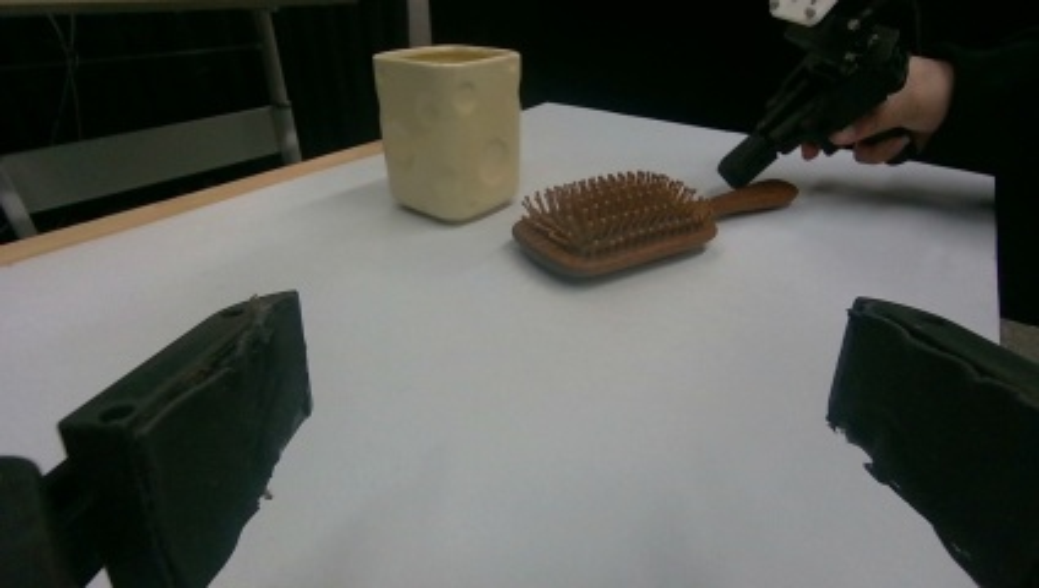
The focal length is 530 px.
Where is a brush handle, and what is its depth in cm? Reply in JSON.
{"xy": [765, 194], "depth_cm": 41.1}
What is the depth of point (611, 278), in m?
0.326
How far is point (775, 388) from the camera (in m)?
0.242
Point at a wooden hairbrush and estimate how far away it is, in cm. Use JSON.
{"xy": [608, 224], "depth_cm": 33.2}
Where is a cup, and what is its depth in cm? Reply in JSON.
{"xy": [444, 84], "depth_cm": 33.3}
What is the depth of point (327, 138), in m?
2.196
